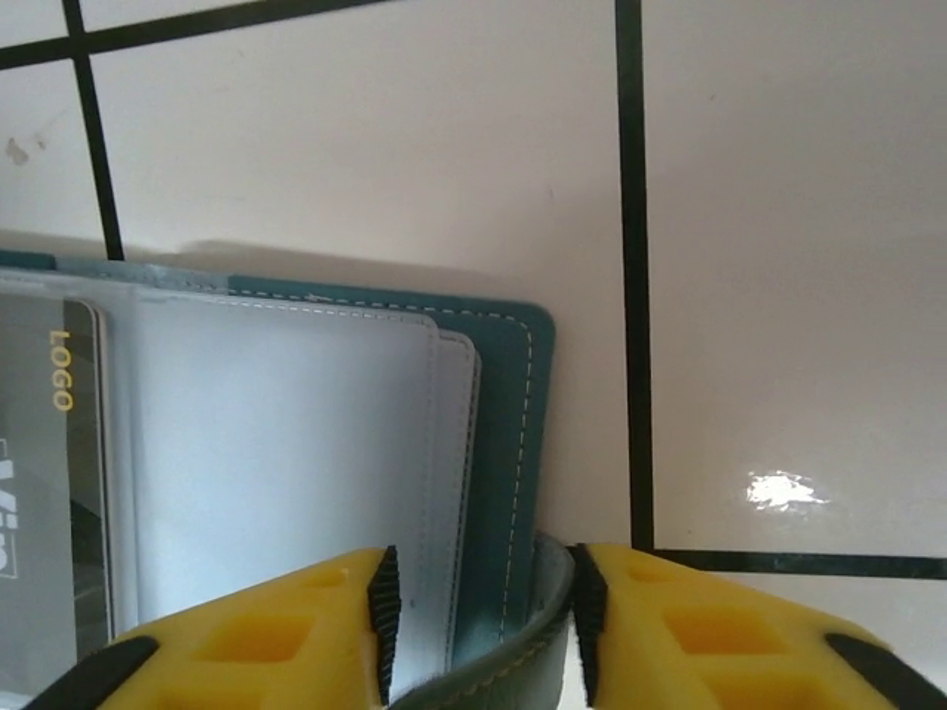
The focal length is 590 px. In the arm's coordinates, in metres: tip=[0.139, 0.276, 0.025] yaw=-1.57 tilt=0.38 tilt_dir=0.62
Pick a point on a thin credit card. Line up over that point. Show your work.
Thin credit card: at (54, 583)
Where the gripper would land: (502, 536)
Error right in the picture: about -0.090 m
Error up in the picture: about -0.013 m
Picture right, in the arm's axes = (cos(yaw), sin(yaw)) = (cos(-1.57), sin(-1.57)) = (0.001, -1.000)
Picture up, in the arm's axes = (-sin(yaw), cos(yaw)) = (1.000, 0.001)
Move = error right * picture right + error up * picture up = -0.090 * (0.001, -1.000) + (-0.013) * (1.000, 0.001) = (-0.013, 0.090) m
Target = tip + move = (0.139, 0.276) + (-0.013, 0.090) = (0.126, 0.366) m
Distance to move = sqrt((-0.013)^2 + 0.090^2) = 0.091 m
Lined up already (within 0.02 m)? 0.091 >= 0.02, so no
